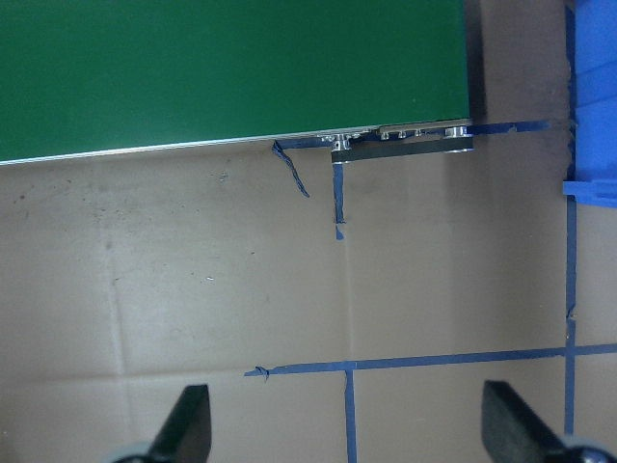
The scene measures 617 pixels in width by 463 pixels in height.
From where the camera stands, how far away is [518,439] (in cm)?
11.9

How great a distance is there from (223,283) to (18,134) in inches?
9.08

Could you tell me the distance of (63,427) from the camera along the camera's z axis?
1.639 feet

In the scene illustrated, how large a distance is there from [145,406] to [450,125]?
0.429 m

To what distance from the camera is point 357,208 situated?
465 millimetres

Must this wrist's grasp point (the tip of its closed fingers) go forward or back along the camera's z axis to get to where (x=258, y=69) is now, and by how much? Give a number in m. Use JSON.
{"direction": "forward", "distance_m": 0.221}

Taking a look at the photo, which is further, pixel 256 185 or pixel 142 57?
pixel 256 185

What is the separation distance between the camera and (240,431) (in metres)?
0.497

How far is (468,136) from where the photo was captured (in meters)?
0.383

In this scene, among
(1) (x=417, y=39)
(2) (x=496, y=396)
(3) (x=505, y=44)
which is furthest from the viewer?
(3) (x=505, y=44)

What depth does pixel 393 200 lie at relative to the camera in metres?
0.463

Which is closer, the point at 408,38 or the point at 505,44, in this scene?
the point at 408,38

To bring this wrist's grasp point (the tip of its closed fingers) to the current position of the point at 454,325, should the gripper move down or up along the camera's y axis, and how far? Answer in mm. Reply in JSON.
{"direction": "down", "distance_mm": 43}

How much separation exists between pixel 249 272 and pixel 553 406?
1.192 ft

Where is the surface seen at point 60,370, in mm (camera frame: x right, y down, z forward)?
(-275, 153, 491)

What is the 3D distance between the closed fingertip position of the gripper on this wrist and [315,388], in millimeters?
349

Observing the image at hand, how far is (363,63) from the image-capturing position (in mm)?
379

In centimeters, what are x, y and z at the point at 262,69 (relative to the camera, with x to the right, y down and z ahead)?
(-4.1, -13.7, 38.1)

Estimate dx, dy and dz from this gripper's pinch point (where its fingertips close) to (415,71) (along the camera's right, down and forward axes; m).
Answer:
(0.077, -0.193, 0.219)

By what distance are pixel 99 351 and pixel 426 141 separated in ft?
1.322

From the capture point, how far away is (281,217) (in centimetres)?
46.7

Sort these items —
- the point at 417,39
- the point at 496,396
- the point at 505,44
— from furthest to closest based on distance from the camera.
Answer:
the point at 505,44
the point at 417,39
the point at 496,396

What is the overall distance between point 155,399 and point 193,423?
415mm

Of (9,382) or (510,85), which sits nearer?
(510,85)

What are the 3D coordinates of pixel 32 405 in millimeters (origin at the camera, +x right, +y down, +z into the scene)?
(-310, 194, 496)

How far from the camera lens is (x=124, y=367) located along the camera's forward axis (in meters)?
0.490

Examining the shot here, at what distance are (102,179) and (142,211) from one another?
0.169ft
